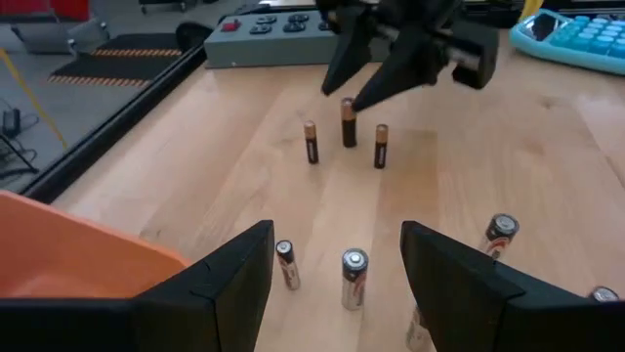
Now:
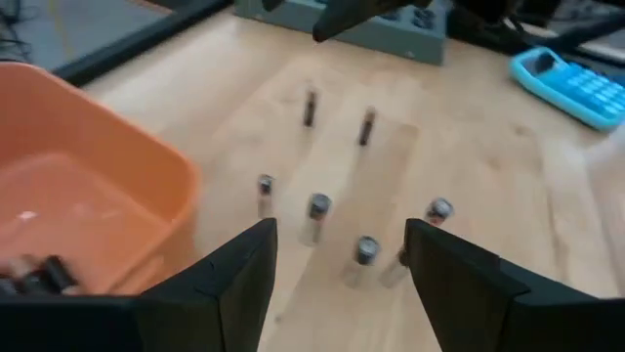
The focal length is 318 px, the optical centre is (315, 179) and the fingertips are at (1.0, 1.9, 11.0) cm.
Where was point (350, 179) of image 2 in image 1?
[378, 212]
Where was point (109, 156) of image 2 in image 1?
[98, 265]
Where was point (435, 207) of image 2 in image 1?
[495, 227]
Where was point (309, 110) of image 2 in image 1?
[311, 147]
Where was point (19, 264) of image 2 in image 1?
out of view
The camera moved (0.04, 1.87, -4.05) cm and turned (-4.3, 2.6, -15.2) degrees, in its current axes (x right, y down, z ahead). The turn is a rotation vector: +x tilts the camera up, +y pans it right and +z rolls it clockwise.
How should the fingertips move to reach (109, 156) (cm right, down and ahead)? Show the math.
In image 1: (98, 265)
Lens distortion: small
Without the rotation = (98, 265) rotated by (4.3, -2.6, 15.2) degrees = (66, 180)
Shift in x = 66 - 109 = -43 px
Pixels from centre = 66 - 315 = -249 px
Depth = (focal length × move right - pixels from centre × move ahead) / shift = (318 × 0.04 - (-249) × (-4.05)) / (-43) = (12.72 - 1008.45) / (-43) = -995.73 / (-43) = 23.2 cm
Right of the camera ≈ -15.2 cm
Down from the camera ≈ -1.7 cm
Offset = (right, down, depth) - fingertips = (-15.2, -1.7, 23.2) - (1.0, 1.9, 11.0) = (-16.2, -3.6, 12.2) cm
Between the fingers? no
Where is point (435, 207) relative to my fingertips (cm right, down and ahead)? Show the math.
In image 1: (495, 227)
Lens distortion: small
Without the rotation = (495, 227) rotated by (4.3, -2.6, 15.2) degrees = (459, 244)
Shift in y = 244 - 207 = 37 px
Pixels from centre = 244 - 179 = 65 px
Depth = (focal length × move down - pixels from centre × move ahead) / shift = (318 × 1.87 - 65 × (-4.05)) / 37 = (594.66 - (-263.25)) / 37 = 857.91 / 37 = 23.2 cm
Right of the camera = (x - centre x) × depth / focal length = (435 - 315) × 23.2 / 318 = 8.8 cm
Down from the camera = (y - centre y) × depth / focal length = (207 - 179) × 23.2 / 318 = 2.0 cm
Offset = (right, down, depth) - fingertips = (8.8, 2.0, 23.2) - (1.0, 1.9, 11.0) = (7.8, 0.1, 12.2) cm
Between the fingers? no
